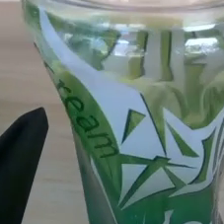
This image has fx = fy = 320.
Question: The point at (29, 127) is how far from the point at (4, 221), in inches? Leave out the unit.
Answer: 1.3

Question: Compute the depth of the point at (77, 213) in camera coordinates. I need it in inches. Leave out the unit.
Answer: 8.0

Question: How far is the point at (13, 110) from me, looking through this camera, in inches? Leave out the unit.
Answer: 10.9

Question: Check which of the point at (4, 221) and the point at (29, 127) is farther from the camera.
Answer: point at (29, 127)

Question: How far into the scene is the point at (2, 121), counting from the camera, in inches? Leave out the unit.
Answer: 10.6

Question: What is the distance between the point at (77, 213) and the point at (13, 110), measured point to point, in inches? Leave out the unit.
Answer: 4.5

